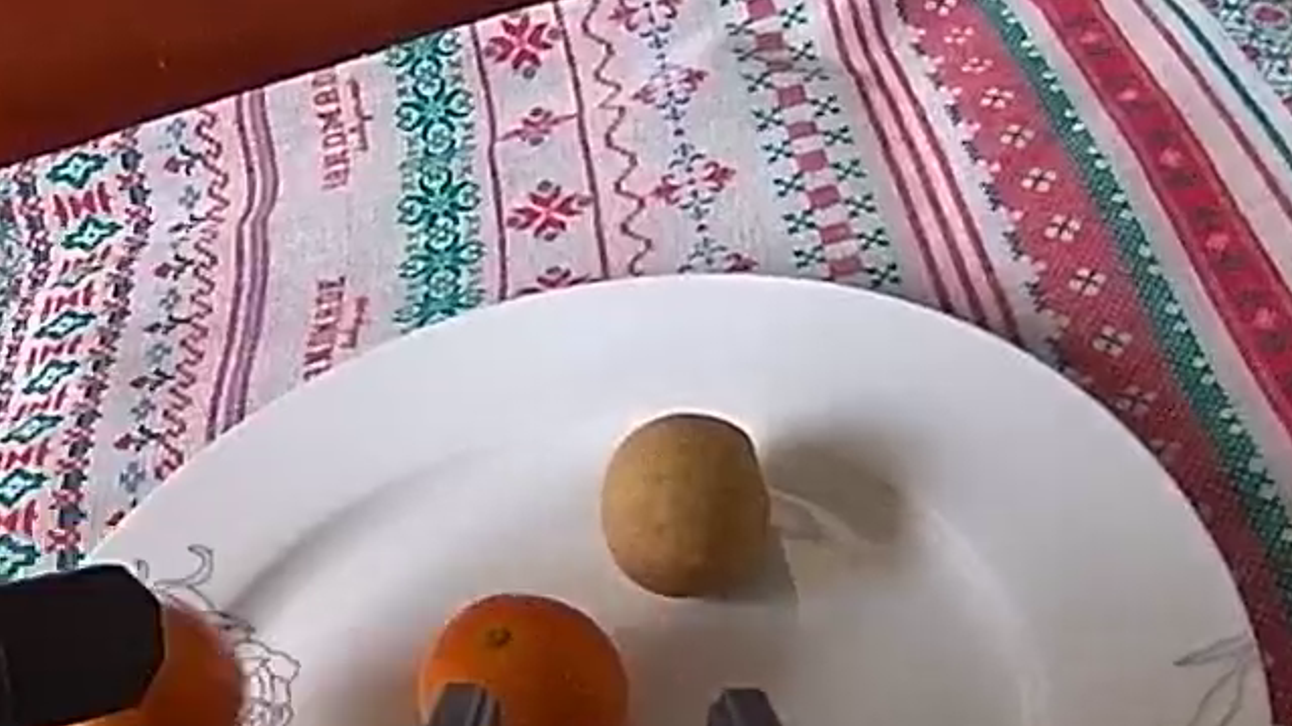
Q1. If you stood behind the camera looking the way it points, which hand would be on the side of the white plate located at (1005, 611): right or left?
A1. Right.

Q2. Laying a cloth over one half of the frame, left or right, which half leaves the part of the white plate located at (1005, 611) covered?
A2. Right.

Q3. Suppose the image is a map with north at the top. Is the small orange located at (544, 656) north of the brownish-green fruit located at (690, 520)?
A3. No.

